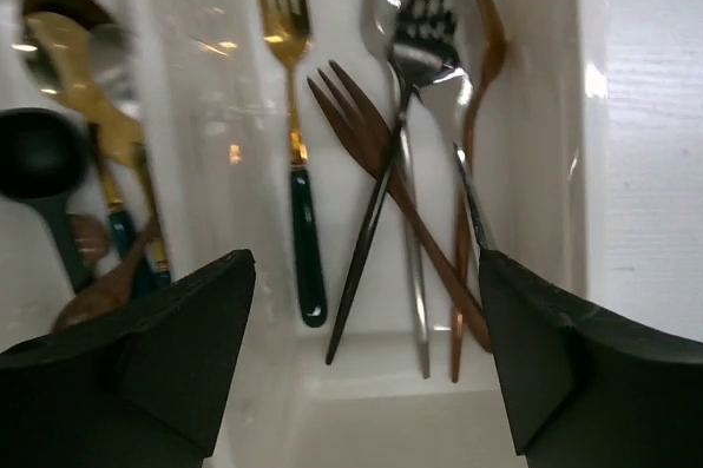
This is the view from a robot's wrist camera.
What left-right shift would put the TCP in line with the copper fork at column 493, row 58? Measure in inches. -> 2 in right
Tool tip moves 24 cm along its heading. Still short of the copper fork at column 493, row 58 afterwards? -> Nope
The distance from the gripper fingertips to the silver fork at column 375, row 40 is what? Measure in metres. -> 0.12 m
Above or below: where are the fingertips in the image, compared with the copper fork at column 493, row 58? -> Below
